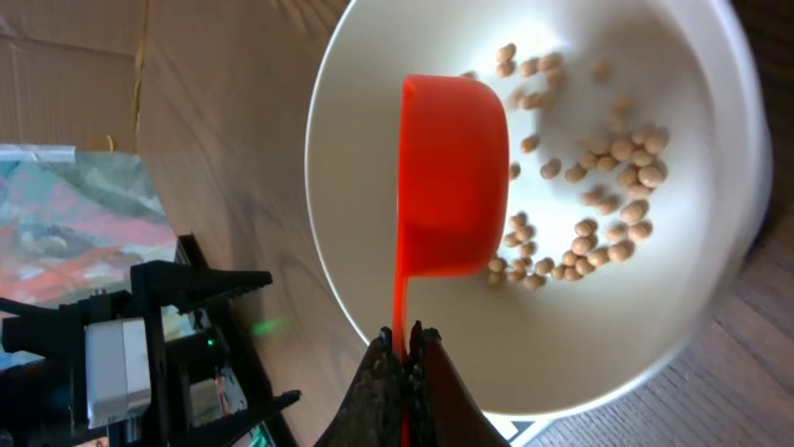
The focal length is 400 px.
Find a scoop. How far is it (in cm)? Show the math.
Position in the image: (453, 124)
Edges: (397, 216), (503, 220)
Size in pixels = √((503 - 397)² + (220 - 216)²) = 106 px
True size ≈ 2.7 cm
Depth = focal length · true size / size in pixels = 400 · 2.7 / 106 = 10.2 cm
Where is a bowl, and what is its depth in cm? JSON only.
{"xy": [555, 347], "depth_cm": 14.9}
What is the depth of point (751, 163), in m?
0.08
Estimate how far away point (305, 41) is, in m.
0.36
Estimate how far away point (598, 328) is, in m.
0.14
